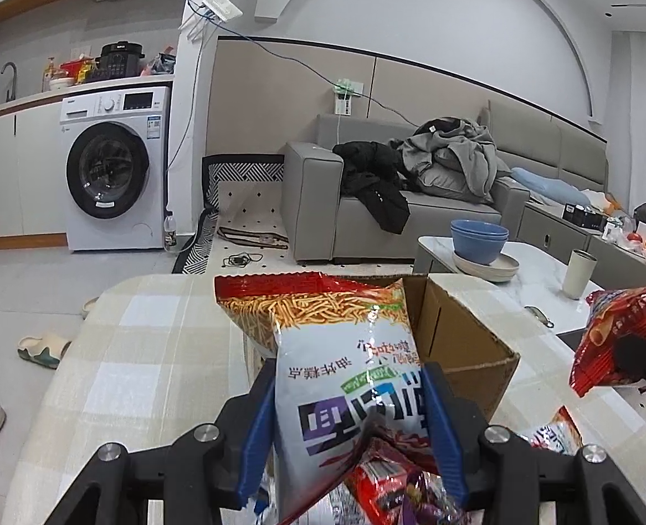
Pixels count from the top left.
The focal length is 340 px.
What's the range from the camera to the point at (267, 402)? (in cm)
10.3 cm
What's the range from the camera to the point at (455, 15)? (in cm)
243.5 cm
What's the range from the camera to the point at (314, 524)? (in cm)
20.7 cm
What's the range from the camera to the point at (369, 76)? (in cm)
259.9 cm
